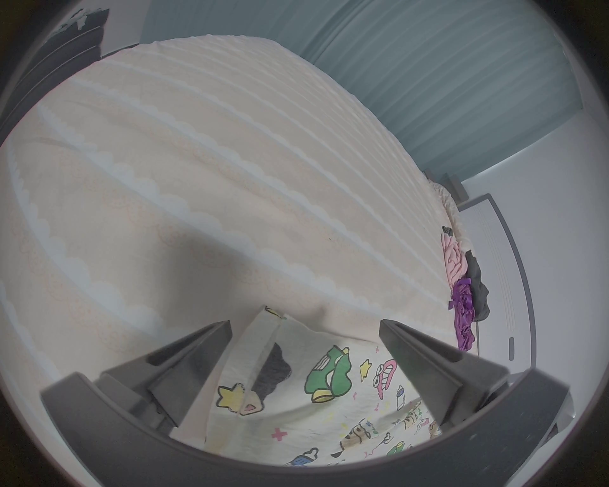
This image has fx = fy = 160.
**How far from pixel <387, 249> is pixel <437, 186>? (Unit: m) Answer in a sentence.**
It's about 1.348 m.

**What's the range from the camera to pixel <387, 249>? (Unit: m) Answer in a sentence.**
The camera is 0.249 m from pixel <387, 249>.

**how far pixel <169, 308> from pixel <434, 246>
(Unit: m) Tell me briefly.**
~0.641 m

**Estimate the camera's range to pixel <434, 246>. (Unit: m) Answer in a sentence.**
I'd say 0.458 m.

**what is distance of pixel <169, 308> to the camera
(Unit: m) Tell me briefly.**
About 0.080 m from the camera.

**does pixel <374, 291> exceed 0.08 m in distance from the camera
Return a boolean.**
true

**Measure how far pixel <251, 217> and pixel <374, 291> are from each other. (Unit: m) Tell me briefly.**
~0.167 m

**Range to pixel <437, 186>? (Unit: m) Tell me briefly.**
1.071 m or so.

